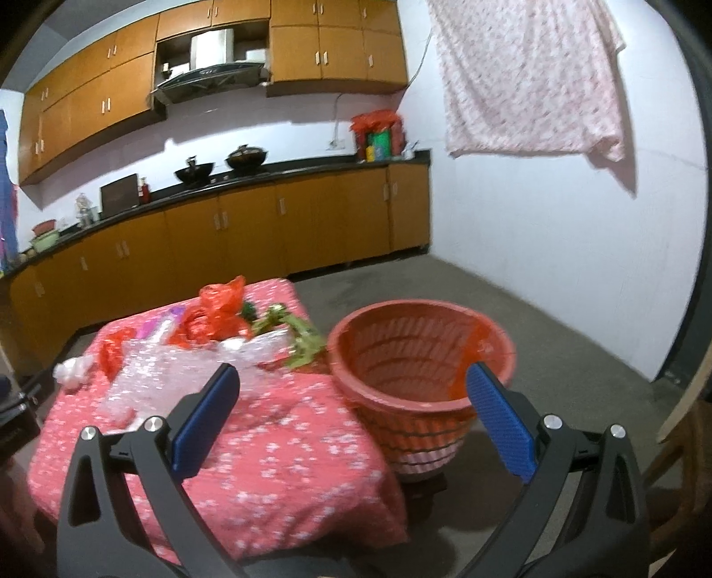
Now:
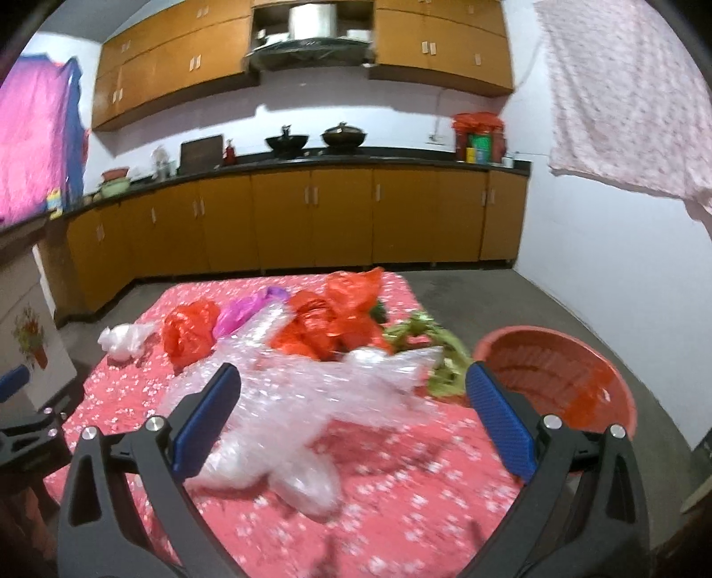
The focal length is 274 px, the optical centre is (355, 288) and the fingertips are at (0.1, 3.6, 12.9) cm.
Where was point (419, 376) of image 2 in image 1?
[271, 353]
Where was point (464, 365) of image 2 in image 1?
[306, 340]
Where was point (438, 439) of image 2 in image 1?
[290, 400]
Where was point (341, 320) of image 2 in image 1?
[212, 321]
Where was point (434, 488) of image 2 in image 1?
[284, 437]
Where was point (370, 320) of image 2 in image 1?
[238, 318]
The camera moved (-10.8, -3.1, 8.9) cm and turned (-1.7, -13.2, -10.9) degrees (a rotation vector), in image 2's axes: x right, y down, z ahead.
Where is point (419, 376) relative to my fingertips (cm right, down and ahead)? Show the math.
Match in image 1: (271, 353)
Lens distortion: too large to triangulate
Estimated depth ≈ 25.5 cm
Right of the camera ≈ 6.4 cm
Down from the camera ≈ 8.7 cm
Offset = (right, down, depth) - fingertips = (6.4, 8.7, 25.5) - (0.1, 3.6, 12.9) = (6.3, 5.1, 12.6) cm
Between the fingers? no
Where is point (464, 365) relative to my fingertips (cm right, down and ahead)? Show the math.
Match in image 1: (306, 340)
Lens distortion: too large to triangulate
Estimated depth ≈ 27.4 cm
Right of the camera ≈ 11.9 cm
Down from the camera ≈ 8.4 cm
Offset = (right, down, depth) - fingertips = (11.9, 8.4, 27.4) - (0.1, 3.6, 12.9) = (11.8, 4.8, 14.5) cm
Between the fingers? no
